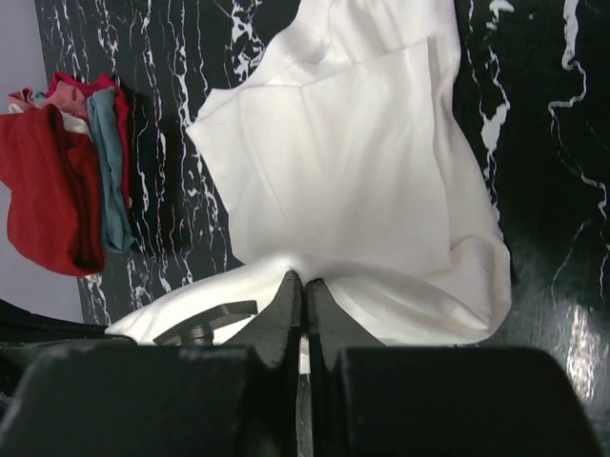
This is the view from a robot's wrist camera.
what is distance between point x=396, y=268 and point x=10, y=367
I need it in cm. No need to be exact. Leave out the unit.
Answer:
28
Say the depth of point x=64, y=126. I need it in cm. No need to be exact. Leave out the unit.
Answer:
46
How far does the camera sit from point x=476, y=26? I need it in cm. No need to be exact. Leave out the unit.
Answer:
23
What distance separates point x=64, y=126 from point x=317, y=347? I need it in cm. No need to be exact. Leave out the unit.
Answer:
51
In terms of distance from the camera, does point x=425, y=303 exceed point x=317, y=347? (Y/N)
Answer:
Y.
